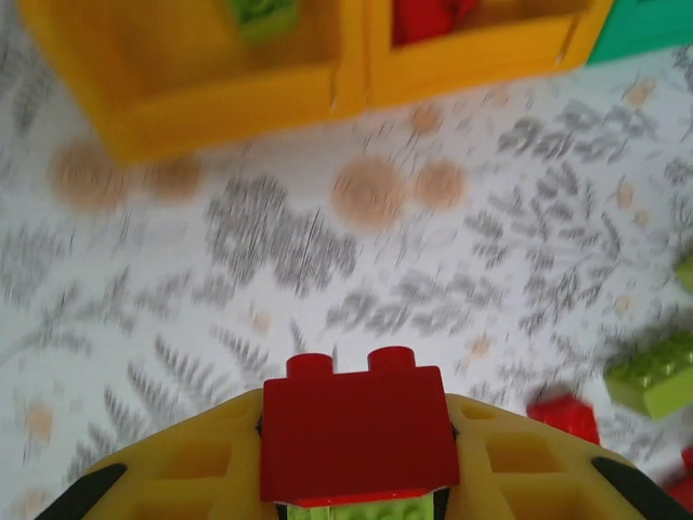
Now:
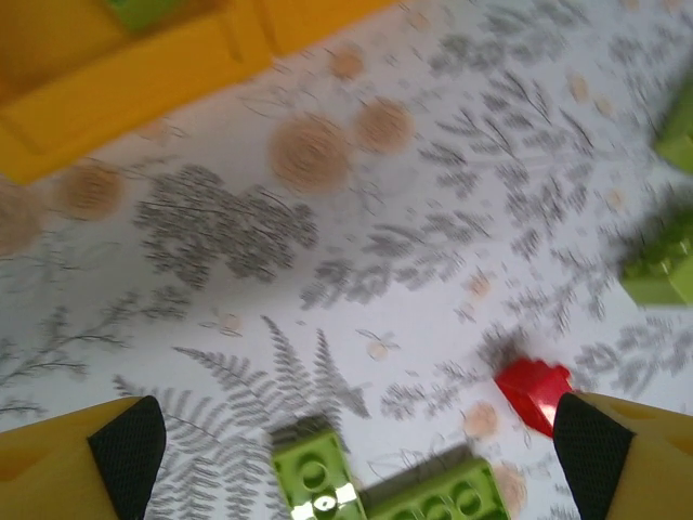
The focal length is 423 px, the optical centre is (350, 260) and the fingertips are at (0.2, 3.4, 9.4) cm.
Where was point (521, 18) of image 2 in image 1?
[596, 119]
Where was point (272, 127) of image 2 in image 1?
[344, 163]
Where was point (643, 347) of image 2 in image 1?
[605, 437]
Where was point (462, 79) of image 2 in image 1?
[523, 161]
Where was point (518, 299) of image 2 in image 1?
[510, 367]
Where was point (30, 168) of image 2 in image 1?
[132, 151]
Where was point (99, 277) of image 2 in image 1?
[163, 254]
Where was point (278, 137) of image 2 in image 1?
[347, 173]
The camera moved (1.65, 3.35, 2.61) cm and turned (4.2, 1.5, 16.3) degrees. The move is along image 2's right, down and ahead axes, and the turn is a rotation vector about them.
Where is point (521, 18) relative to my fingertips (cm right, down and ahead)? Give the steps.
Match in image 1: (596, 119)
Lens distortion: small
Without the rotation = (596, 119) rotated by (-4.2, -1.5, -16.3) degrees = (532, 95)
Shift in y = 95 - 18 = 77 px
Pixels from centre = 95 - 260 = -165 px
Depth = (focal length * move down - pixels from centre * move ahead) / shift = (423 * 3.35 - (-165) * 2.61) / 77 = (1417.05 - (-430.65)) / 77 = 1847.7 / 77 = 24.0 cm
Right of the camera: about 9.8 cm
Down from the camera: about -13.9 cm
From the fingertips = (right, down, depth) - fingertips = (9.8, -13.9, 24.0) - (0.2, 3.4, 9.4) = (9.6, -17.3, 14.6) cm
Between the fingers? no
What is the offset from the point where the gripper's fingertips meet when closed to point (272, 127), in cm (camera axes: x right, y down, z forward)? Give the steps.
Match in image 1: (344, 163)
Lens distortion: small
Without the rotation = (344, 163) rotated by (-4.2, -1.5, -16.3) degrees = (311, 202)
Shift in y = 202 - 127 = 75 px
Pixels from centre = 202 - 260 = -58 px
Depth = (focal length * move down - pixels from centre * move ahead) / shift = (423 * 3.35 - (-58) * 2.61) / 75 = (1417.05 - (-151.38)) / 75 = 1568.43 / 75 = 20.9 cm
Right of the camera = (x - centre x) * depth / focal length = (272 - 350) * 20.9 / 423 = -3.9 cm
Down from the camera = (y - centre y) * depth / focal length = (127 - 260) * 20.9 / 423 = -6.6 cm
From the fingertips = (right, down, depth) - fingertips = (-3.9, -6.6, 20.9) - (0.2, 3.4, 9.4) = (-4.1, -10.0, 11.5) cm
Between the fingers? no
